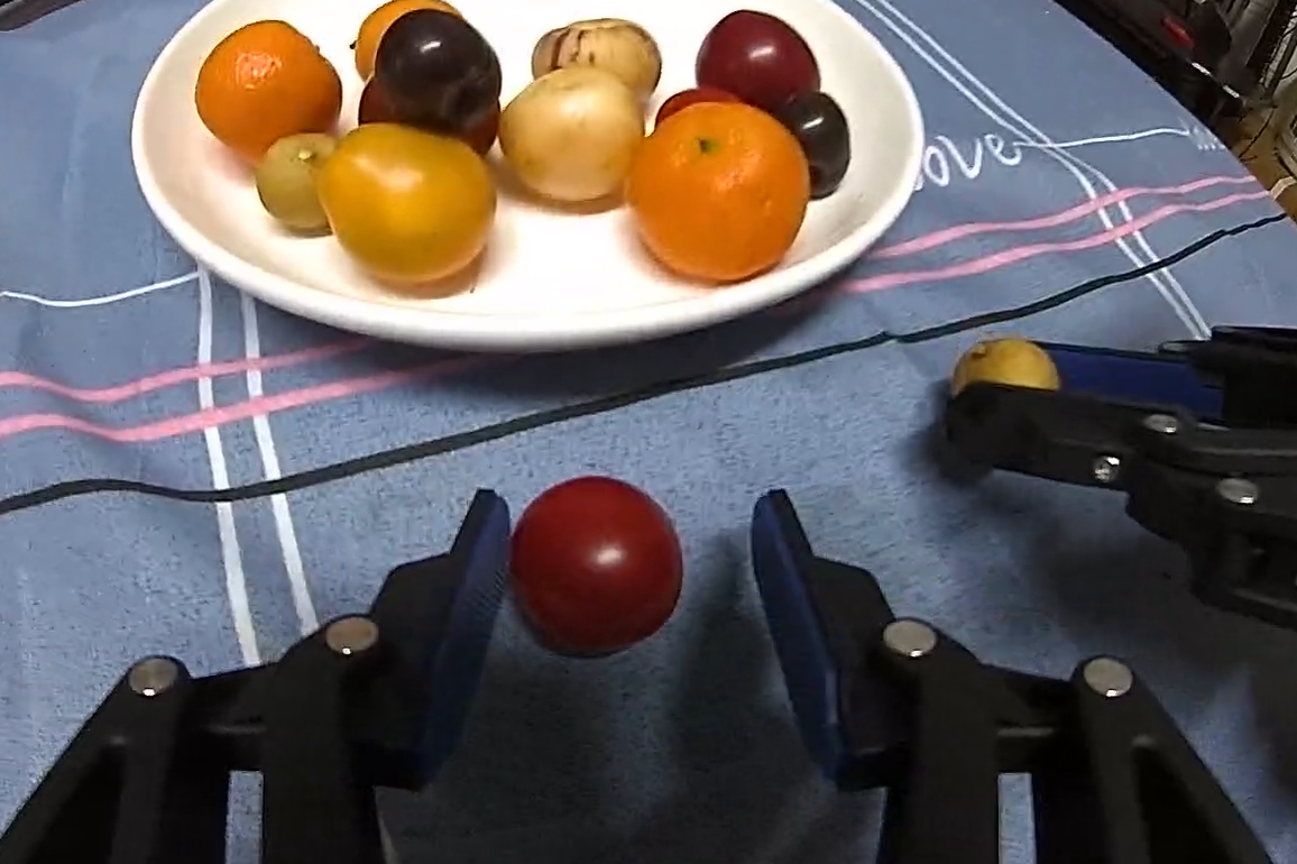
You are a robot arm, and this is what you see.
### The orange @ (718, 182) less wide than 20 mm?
No

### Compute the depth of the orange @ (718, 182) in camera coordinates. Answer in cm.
15.2 cm

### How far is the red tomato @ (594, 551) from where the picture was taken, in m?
0.113 m

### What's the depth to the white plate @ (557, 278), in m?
0.174 m

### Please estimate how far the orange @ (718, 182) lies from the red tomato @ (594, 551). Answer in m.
0.085 m

